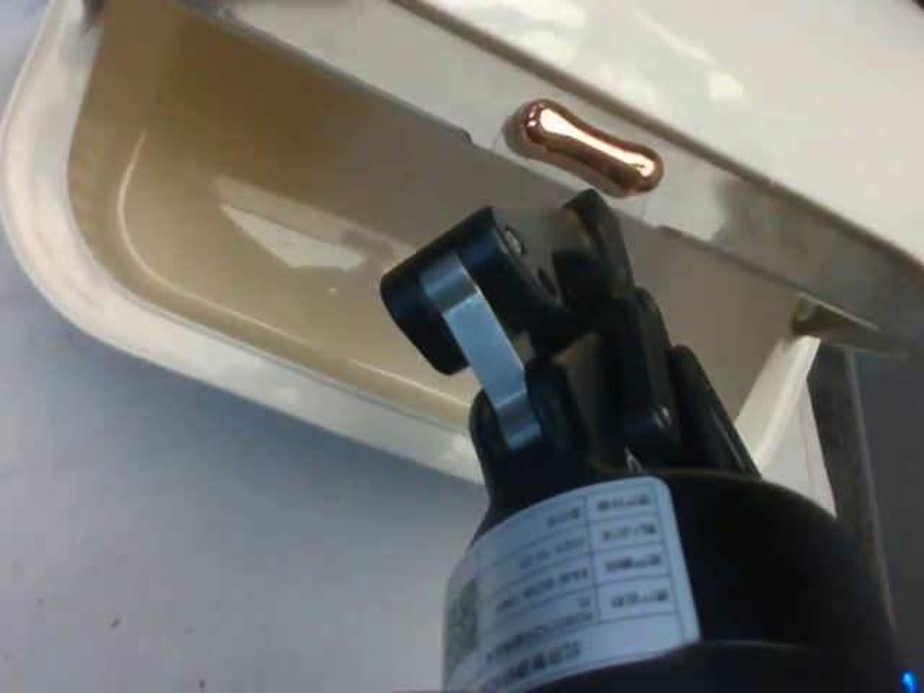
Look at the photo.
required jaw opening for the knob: 1.5 centimeters
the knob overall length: 4.8 centimeters
